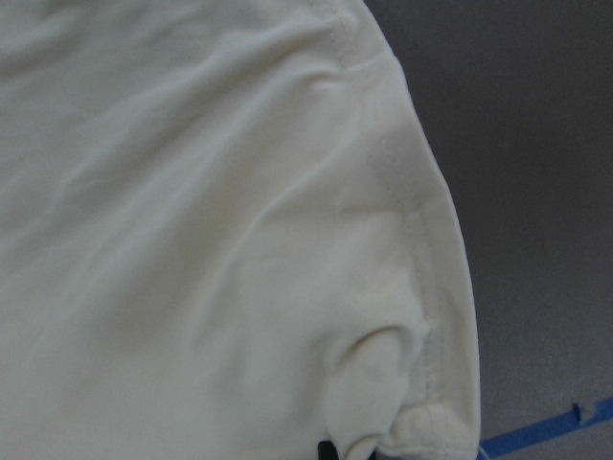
Q1. How far does the camera sit from point [198, 420] (inches)? Format: JSON
A1. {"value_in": 7}

Q2. camera to point [594, 186] distance pls
(in inches) Format: JSON
A2. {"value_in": 7}

Q3. In this picture, how far from the camera is point [575, 79] (inches)? Format: JSON
A3. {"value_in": 7}

Q4. From this vantage point, how far off is point [445, 371] (inches)? Format: JSON
A4. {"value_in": 7}

Q5. Using depth, how far is point [391, 26] from point [150, 129] (inches)? Format: JSON
A5. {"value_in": 4}

